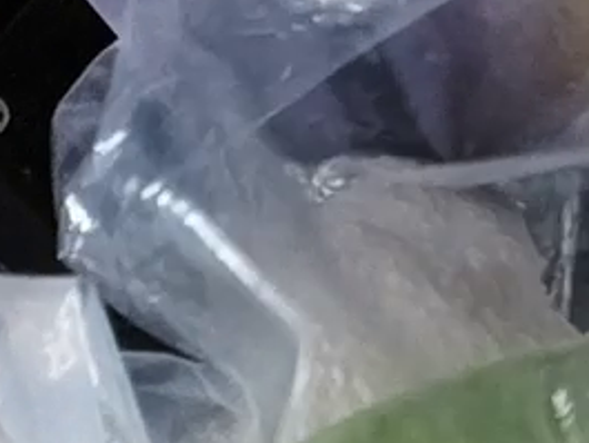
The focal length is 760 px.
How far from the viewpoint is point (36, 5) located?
14.3cm

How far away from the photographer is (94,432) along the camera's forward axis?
6.9 centimetres

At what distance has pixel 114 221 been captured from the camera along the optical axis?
0.09 meters

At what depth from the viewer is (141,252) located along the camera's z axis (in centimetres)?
8.8

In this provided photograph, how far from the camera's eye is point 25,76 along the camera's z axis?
5.68 inches
